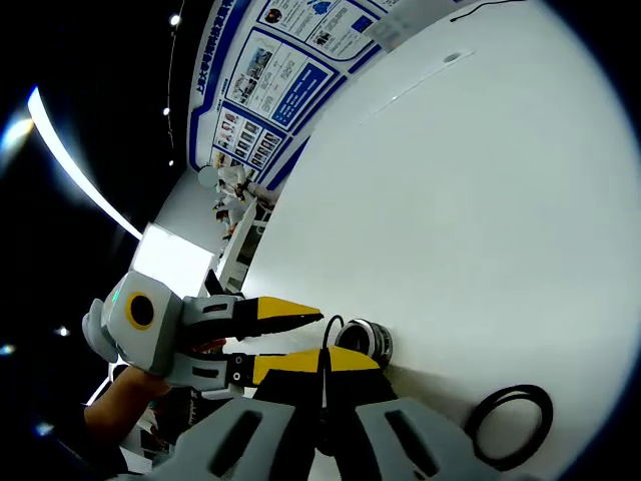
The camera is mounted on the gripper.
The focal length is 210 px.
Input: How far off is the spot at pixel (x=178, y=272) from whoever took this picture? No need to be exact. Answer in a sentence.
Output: That's 3.30 meters.
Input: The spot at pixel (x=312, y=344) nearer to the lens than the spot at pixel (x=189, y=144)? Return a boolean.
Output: True
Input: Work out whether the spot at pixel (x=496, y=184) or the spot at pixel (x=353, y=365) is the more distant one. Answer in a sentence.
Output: That's the spot at pixel (x=496, y=184).
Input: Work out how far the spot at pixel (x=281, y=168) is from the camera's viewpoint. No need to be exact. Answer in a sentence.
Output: It's roughly 3.27 meters from the lens.
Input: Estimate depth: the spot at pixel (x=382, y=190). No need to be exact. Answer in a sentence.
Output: I'd estimate 0.22 meters.
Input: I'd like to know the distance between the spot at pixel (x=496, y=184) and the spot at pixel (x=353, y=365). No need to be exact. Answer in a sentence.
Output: They're about 0.14 meters apart.
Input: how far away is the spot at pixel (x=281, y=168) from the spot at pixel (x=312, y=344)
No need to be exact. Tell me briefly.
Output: Just about 3.44 meters.
